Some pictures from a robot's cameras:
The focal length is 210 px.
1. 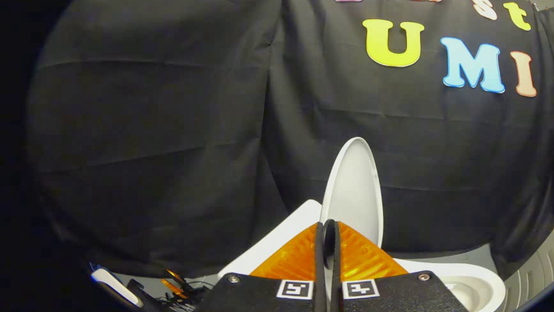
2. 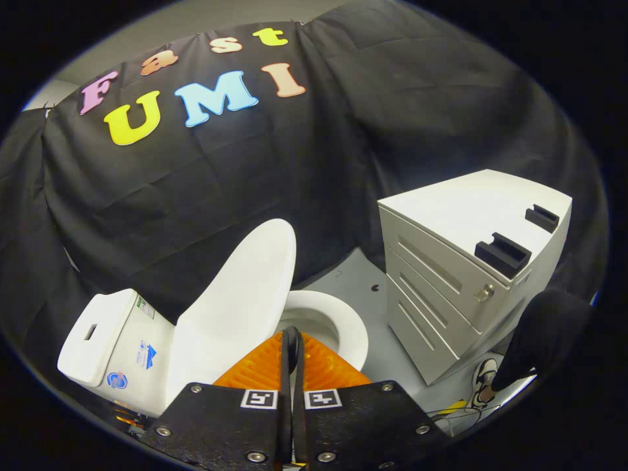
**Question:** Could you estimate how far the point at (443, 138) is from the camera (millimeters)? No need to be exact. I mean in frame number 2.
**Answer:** 655 millimetres

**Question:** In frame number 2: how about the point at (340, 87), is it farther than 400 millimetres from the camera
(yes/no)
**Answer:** yes

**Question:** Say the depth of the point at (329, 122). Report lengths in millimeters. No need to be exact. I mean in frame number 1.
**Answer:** 1011 millimetres

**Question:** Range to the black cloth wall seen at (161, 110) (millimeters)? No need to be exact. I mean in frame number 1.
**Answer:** 688 millimetres

